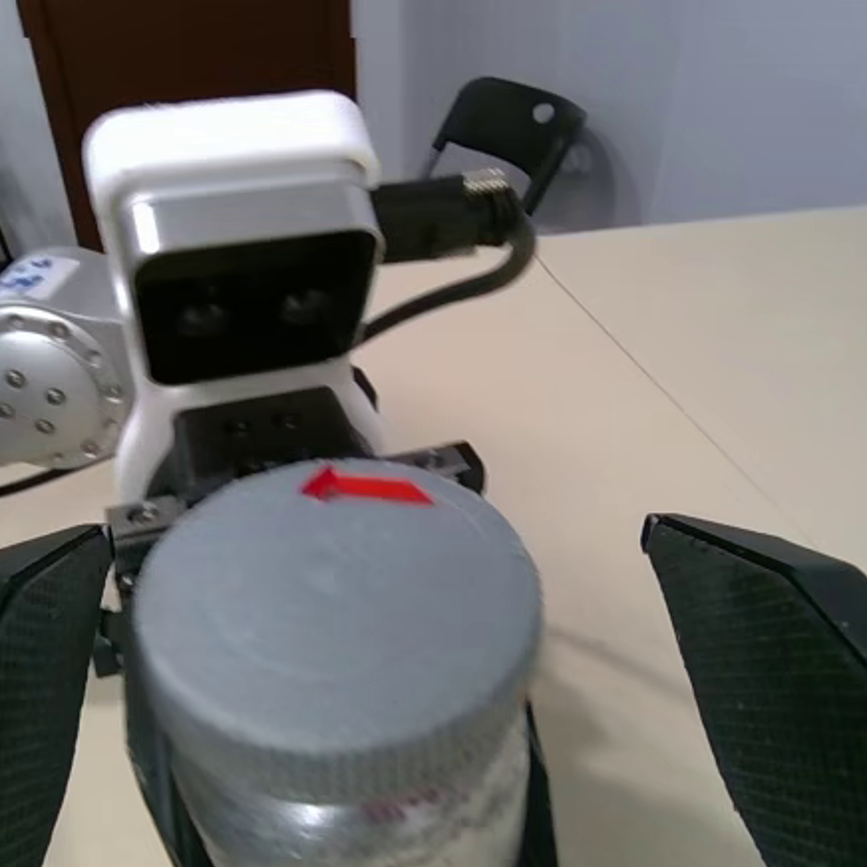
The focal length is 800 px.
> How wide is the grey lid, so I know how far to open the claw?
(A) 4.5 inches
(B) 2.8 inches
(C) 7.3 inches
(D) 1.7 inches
D
